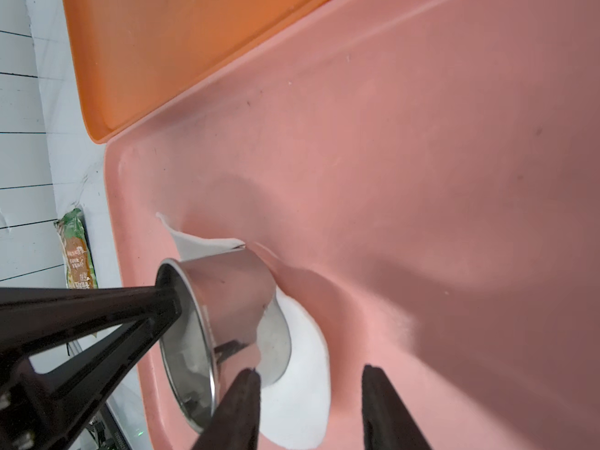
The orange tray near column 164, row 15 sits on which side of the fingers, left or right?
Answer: The orange tray near column 164, row 15? left.
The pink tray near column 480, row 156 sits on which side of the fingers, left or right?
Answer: The pink tray near column 480, row 156? right.
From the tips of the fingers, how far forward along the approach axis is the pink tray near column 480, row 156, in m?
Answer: The pink tray near column 480, row 156: 0.019 m.
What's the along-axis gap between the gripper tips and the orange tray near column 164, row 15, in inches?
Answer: Looks like 5.8 in.
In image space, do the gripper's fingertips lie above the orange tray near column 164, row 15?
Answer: No.
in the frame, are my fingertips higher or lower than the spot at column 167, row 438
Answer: In the frame, the fingertips appear higher than the spot at column 167, row 438.
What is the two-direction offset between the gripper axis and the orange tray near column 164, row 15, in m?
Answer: Move the gripper 0.089 m left and 0.102 m up.
